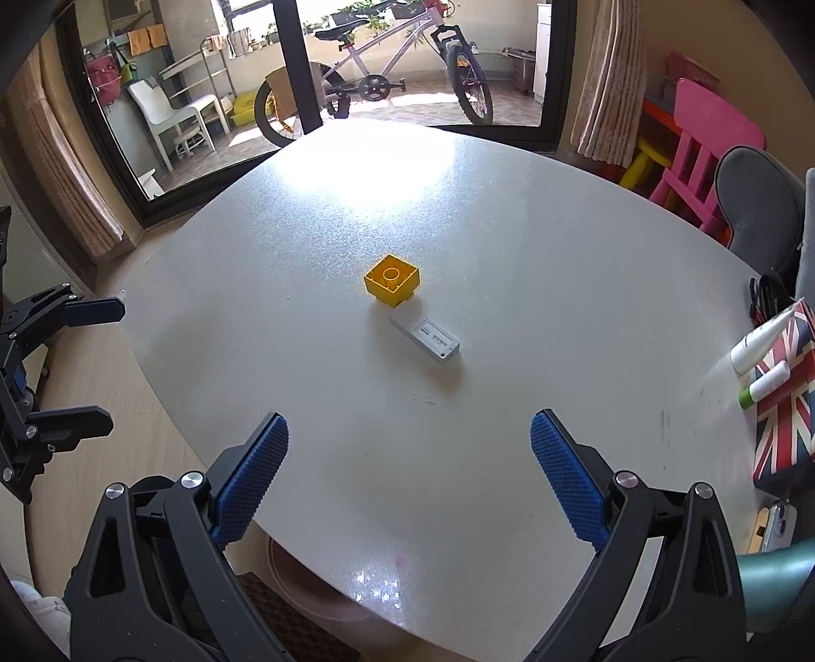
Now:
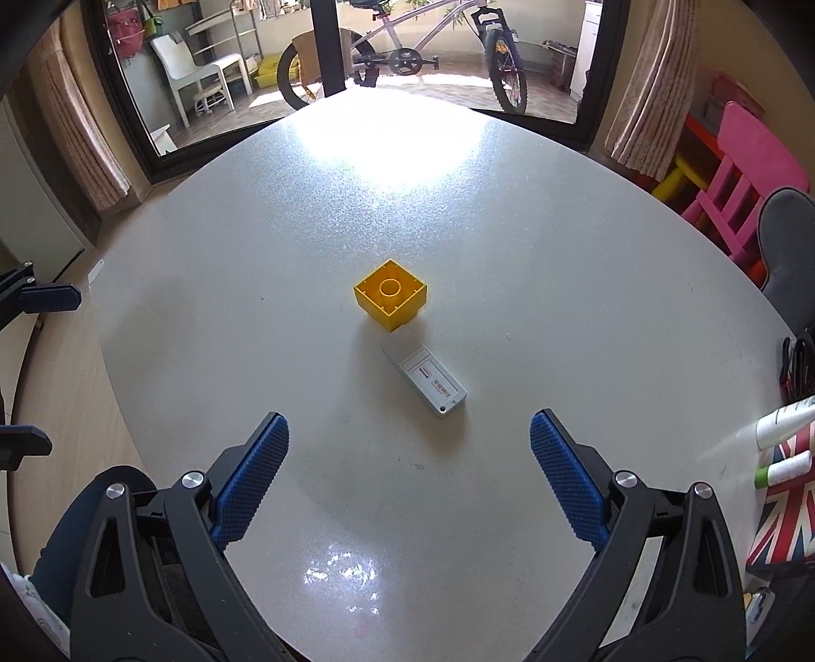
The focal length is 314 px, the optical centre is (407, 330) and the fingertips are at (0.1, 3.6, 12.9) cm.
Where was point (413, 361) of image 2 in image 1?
[416, 324]
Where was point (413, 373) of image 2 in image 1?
[416, 332]
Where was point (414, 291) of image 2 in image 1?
[410, 273]
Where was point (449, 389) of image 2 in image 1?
[446, 341]
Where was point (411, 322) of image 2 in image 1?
[410, 298]
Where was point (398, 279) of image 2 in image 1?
[396, 267]
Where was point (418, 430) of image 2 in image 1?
[426, 374]
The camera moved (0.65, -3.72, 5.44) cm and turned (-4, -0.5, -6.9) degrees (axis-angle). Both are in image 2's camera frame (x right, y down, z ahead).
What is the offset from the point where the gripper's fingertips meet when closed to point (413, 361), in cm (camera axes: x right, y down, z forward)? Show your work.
Match in image 1: (416, 324)
Lens distortion: small
Without the rotation = (416, 324) rotated by (4, 0.5, 6.9) degrees = (421, 303)
Shift in y = 303 - 361 = -58 px
Pixels from centre = 303 - 330 = -27 px
Depth = (focal length * move down - pixels from centre * move ahead) / shift = (314 * (-3.72) - (-27) * 5.44) / (-58) = (-1168.08 - (-146.88)) / (-58) = -1021.2 / (-58) = 17.6 cm
Right of the camera = (x - centre x) * depth / focal length = (413 - 407) * 17.6 / 314 = 0.3 cm
Down from the camera = (y - centre y) * depth / focal length = (361 - 330) * 17.6 / 314 = 1.7 cm
Offset = (right, down, depth) - fingertips = (0.3, 1.7, 17.6) - (0.1, 3.6, 12.9) = (0.2, -1.9, 4.7) cm
Between the fingers? no
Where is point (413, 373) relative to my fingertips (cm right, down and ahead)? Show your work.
Match in image 1: (416, 332)
Lens distortion: small
Without the rotation = (416, 332) rotated by (4, 0.5, 6.9) degrees = (420, 311)
Shift in y = 311 - 373 = -62 px
Pixels from centre = 311 - 330 = -19 px
Depth = (focal length * move down - pixels from centre * move ahead) / shift = (314 * (-3.72) - (-19) * 5.44) / (-62) = (-1168.08 - (-103.36)) / (-62) = -1064.72 / (-62) = 17.2 cm
Right of the camera = (x - centre x) * depth / focal length = (413 - 407) * 17.2 / 314 = 0.3 cm
Down from the camera = (y - centre y) * depth / focal length = (373 - 330) * 17.2 / 314 = 2.4 cm
Offset = (right, down, depth) - fingertips = (0.3, 2.4, 17.2) - (0.1, 3.6, 12.9) = (0.2, -1.2, 4.3) cm
Between the fingers? no
